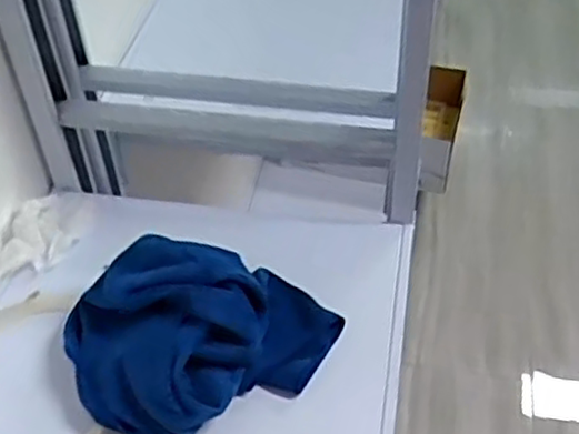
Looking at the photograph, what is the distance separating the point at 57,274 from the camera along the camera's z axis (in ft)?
2.66

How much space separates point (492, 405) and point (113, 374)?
1448 millimetres

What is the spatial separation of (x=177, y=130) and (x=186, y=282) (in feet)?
0.83

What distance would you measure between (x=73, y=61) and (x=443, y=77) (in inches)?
59.25

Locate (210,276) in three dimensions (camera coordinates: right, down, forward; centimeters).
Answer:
(-6.8, 5.2, 68.0)

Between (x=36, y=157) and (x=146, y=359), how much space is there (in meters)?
0.31

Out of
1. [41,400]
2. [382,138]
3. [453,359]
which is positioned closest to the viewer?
[41,400]

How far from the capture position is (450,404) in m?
1.90

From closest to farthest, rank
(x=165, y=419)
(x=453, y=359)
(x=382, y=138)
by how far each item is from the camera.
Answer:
(x=165, y=419)
(x=382, y=138)
(x=453, y=359)

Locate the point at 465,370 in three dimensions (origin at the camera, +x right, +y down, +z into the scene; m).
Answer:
(0.422, 0.368, 1.844)

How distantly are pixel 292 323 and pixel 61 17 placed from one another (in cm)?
39.7

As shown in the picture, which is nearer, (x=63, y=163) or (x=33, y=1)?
(x=33, y=1)

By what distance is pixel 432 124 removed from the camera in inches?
92.32

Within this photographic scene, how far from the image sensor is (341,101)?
83.6 centimetres

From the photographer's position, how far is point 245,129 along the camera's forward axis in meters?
0.85

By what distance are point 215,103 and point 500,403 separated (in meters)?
1.36

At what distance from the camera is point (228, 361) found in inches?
27.13

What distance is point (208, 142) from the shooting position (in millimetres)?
882

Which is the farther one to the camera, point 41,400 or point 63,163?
point 63,163

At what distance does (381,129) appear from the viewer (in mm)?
811

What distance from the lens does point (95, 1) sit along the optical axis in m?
1.09

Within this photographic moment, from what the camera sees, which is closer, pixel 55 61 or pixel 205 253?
pixel 205 253

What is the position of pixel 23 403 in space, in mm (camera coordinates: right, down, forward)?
(-235, 166, 711)
